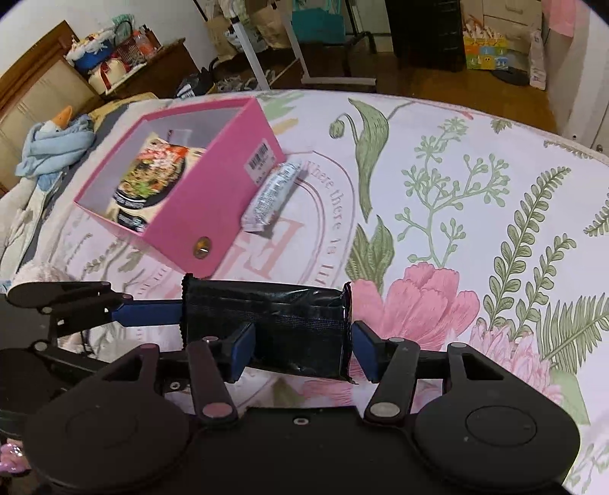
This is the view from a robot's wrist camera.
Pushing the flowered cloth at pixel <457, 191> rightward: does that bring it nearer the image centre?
No.
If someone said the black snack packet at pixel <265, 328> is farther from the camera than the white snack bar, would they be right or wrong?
Wrong.
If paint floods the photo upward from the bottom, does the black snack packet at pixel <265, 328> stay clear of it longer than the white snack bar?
No.
